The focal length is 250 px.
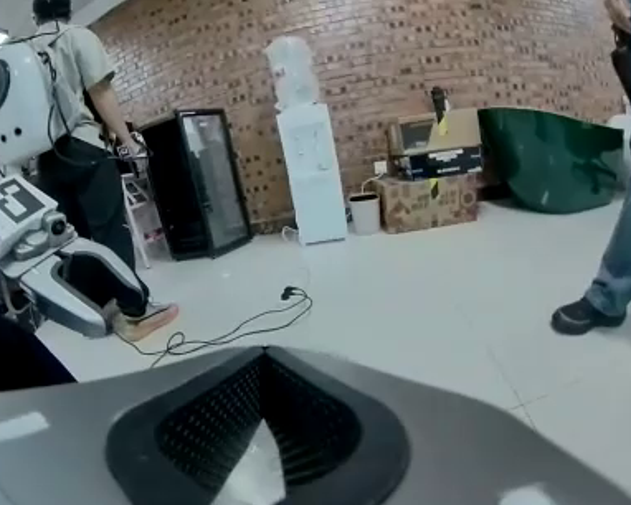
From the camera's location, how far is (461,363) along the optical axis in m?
0.64

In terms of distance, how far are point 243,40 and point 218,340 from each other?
2.06 m

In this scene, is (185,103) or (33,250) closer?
(33,250)

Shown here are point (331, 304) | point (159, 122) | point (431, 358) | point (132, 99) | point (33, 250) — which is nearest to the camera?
point (33, 250)

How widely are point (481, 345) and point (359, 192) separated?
147.1cm

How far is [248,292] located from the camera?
3.884 ft

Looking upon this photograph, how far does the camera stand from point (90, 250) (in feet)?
0.68

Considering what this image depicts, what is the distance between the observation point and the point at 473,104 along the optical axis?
1.64 meters

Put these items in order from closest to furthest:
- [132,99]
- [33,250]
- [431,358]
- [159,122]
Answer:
[33,250] → [431,358] → [159,122] → [132,99]

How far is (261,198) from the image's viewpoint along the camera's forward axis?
6.471 ft

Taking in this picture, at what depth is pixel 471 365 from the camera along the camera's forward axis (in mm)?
625

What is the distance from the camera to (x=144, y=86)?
1575 millimetres

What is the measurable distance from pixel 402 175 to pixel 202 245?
1.54 m

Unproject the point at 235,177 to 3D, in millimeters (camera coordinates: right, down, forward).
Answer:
(-603, -574, 1775)

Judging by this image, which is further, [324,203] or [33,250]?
[324,203]

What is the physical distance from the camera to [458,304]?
2.860ft

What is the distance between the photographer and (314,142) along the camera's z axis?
1398 mm

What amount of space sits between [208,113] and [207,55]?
0.58 m

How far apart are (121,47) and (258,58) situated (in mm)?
1417

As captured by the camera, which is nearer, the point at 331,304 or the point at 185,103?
the point at 331,304

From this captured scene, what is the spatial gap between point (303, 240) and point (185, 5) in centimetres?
220.6

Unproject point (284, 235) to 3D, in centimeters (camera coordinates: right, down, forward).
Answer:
(-23.9, -13.6, 196.0)

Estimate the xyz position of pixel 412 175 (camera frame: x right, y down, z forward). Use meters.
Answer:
(0.612, -0.464, 1.502)
